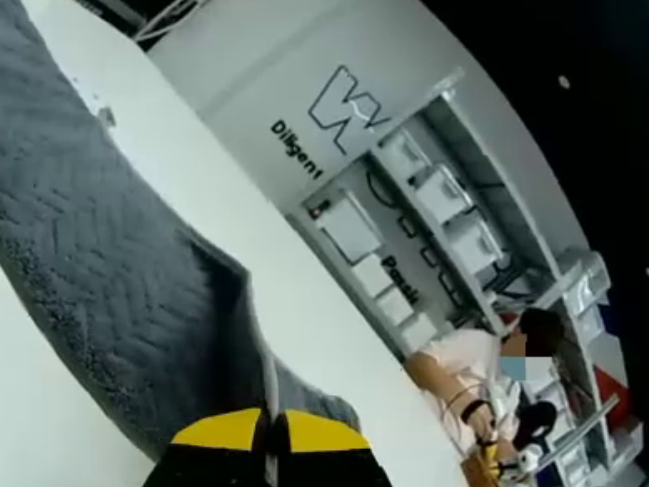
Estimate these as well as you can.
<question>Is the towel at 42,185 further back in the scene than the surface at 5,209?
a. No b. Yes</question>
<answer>b</answer>
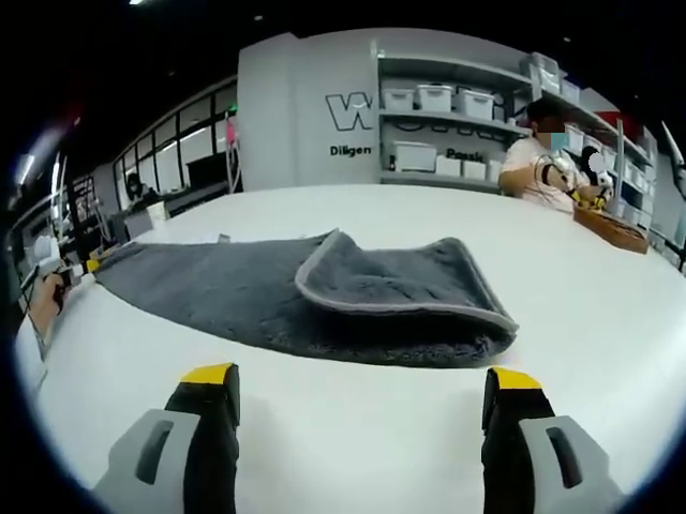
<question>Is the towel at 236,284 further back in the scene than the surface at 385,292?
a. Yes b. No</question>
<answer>a</answer>
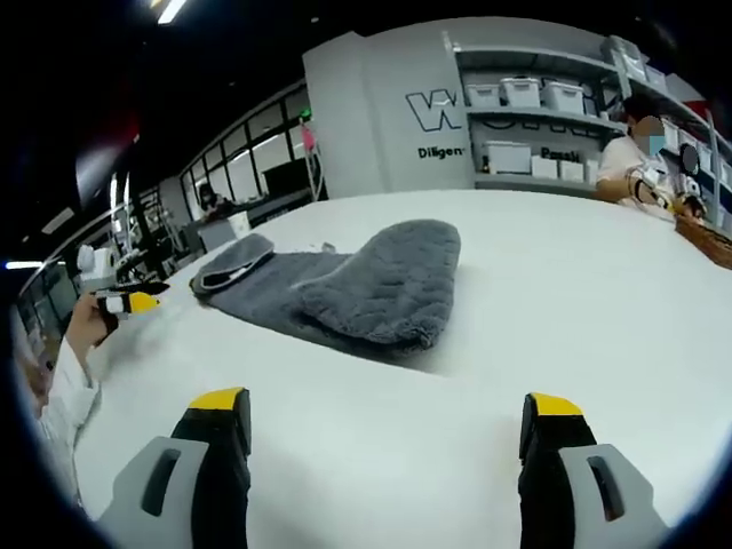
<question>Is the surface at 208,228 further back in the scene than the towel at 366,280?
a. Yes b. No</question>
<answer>a</answer>
